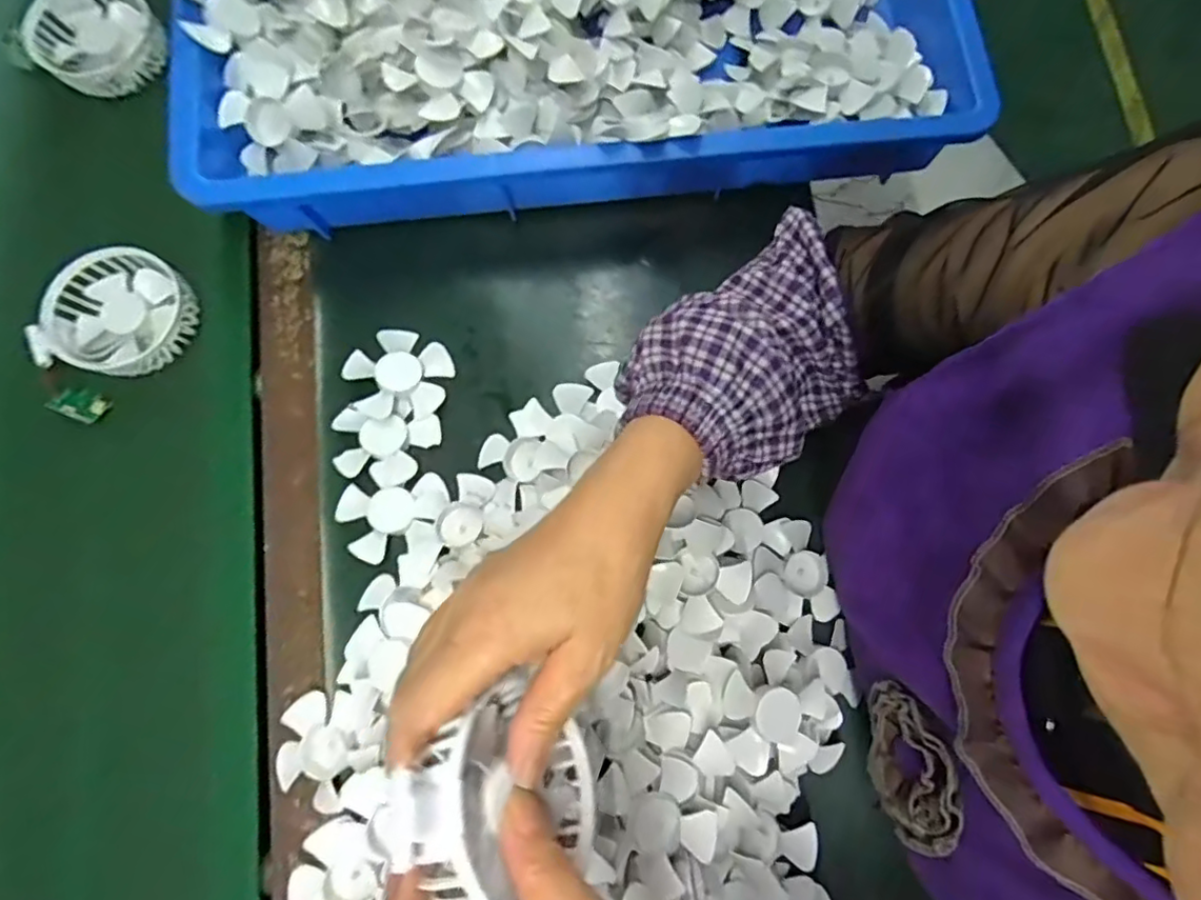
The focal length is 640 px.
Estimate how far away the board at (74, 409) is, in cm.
45.0
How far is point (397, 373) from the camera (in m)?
0.452
